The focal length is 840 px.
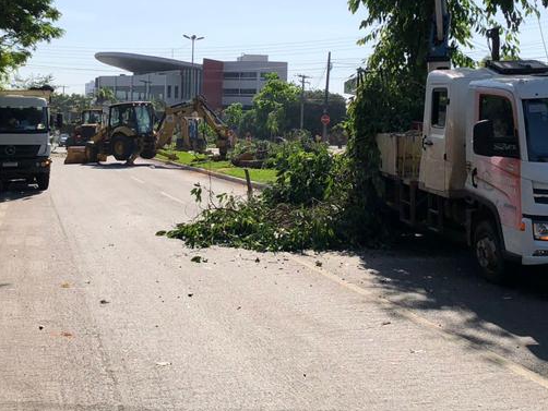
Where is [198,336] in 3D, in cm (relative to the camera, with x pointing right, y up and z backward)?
(-70, -119, -779)

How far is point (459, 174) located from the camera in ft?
36.4

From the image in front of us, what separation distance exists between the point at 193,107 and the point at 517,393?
122ft

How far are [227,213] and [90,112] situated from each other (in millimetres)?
46494

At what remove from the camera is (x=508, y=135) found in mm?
9692

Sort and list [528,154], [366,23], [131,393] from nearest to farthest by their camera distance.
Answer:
[131,393] < [528,154] < [366,23]

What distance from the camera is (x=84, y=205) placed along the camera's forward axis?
2117 centimetres

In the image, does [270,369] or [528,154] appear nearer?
[270,369]

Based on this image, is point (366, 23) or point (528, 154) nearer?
point (528, 154)

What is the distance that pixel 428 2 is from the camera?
15709 millimetres

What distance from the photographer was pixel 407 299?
31.6 ft

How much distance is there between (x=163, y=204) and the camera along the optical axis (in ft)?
70.4

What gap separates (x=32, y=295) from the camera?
976 centimetres

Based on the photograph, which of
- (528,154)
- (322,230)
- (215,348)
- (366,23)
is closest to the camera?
(215,348)

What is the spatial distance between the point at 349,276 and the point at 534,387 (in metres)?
5.06

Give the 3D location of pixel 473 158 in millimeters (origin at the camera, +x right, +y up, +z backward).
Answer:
(2482, 594, -10558)

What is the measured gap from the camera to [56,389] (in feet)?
20.2

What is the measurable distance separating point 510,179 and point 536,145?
47 cm

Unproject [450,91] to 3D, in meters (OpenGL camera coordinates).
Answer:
(2.40, 1.57, -11.43)

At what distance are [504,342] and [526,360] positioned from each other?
0.57 metres

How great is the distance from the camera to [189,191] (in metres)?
25.9

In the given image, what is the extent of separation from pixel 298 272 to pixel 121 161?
105ft

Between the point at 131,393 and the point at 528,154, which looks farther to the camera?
the point at 528,154
